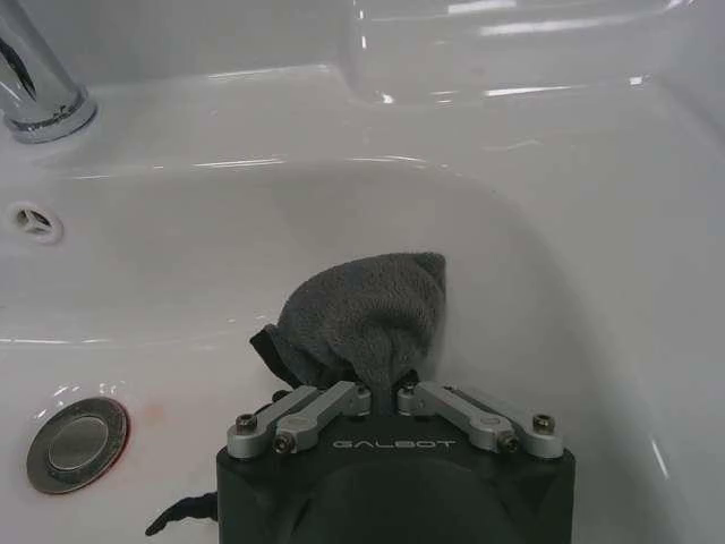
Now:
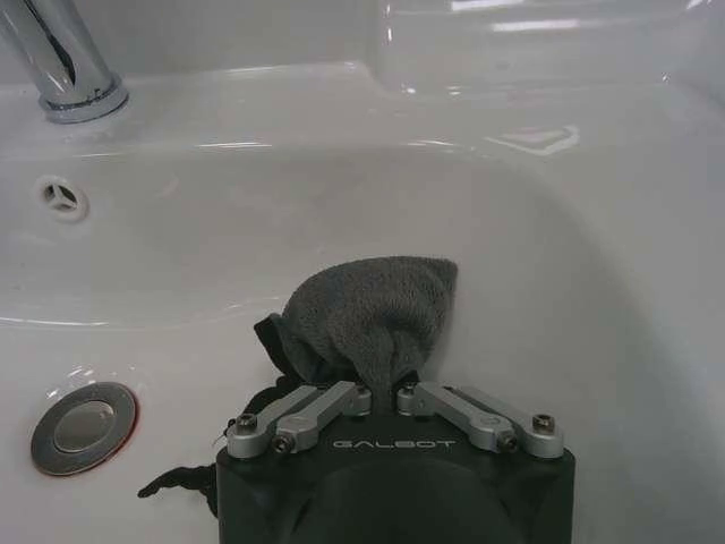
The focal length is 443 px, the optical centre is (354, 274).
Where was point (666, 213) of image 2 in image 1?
[638, 242]
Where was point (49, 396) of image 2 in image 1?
[38, 417]
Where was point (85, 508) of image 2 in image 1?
[82, 525]
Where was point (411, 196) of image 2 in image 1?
[388, 214]
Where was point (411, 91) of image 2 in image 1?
[387, 98]
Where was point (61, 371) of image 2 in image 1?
[52, 388]
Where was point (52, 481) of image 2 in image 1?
[49, 499]
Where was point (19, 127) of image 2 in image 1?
out of view
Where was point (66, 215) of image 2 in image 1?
[41, 238]
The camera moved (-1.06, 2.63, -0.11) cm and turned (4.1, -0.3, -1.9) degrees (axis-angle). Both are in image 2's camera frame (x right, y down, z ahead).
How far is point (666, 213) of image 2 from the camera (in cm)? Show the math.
Same point in image 1: (638, 242)
Lens distortion: small
Without the rotation = (638, 242) rotated by (-4.1, 0.3, 1.9) degrees = (641, 283)
Parallax in y = 283 − 213 = 70 px
Pixels from centre = 283 − 274 = 9 px
Depth = (focal length × move down − pixels from centre × move ahead) / parallax = (443 × 2.63 − 9 × (-0.11)) / 70 = (1165.09 − (-0.99)) / 70 = 1166.08 / 70 = 16.7 cm
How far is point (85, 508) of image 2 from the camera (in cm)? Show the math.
Same point in image 1: (82, 525)
Lens distortion: small
Without the rotation = (82, 525) rotated by (-4.1, 0.3, 1.9) degrees = (64, 558)
Parallax in y = 558 − 508 = 50 px
Pixels from centre = 558 − 274 = 284 px
Depth = (focal length × move down − pixels from centre × move ahead) / parallax = (443 × 2.63 − 284 × (-0.11)) / 50 = (1165.09 − (-31.24)) / 50 = 1196.33 / 50 = 23.9 cm
